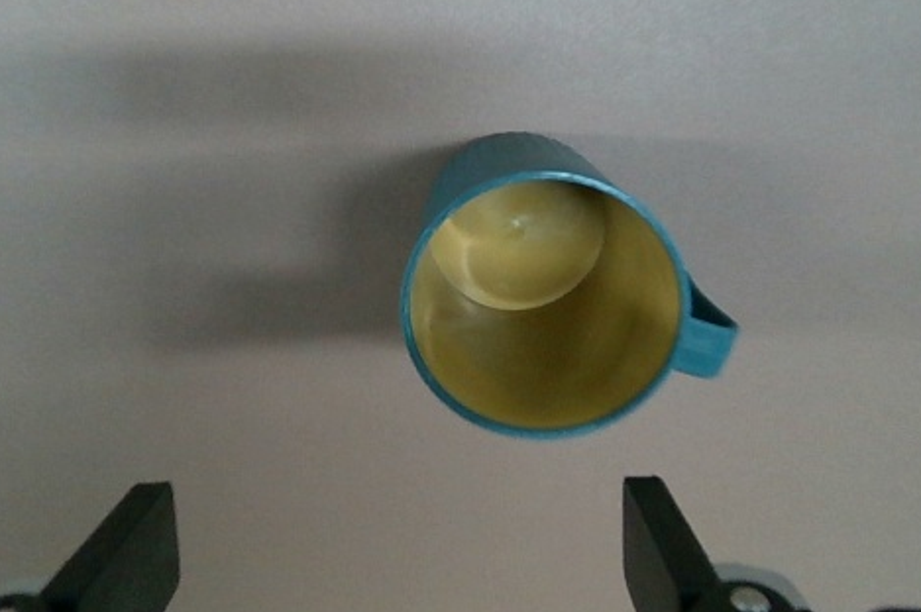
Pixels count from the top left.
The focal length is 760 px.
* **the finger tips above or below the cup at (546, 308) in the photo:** below
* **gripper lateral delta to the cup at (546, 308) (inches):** 2.0 to the right
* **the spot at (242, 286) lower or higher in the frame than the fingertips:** higher
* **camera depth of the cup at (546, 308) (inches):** 12.3
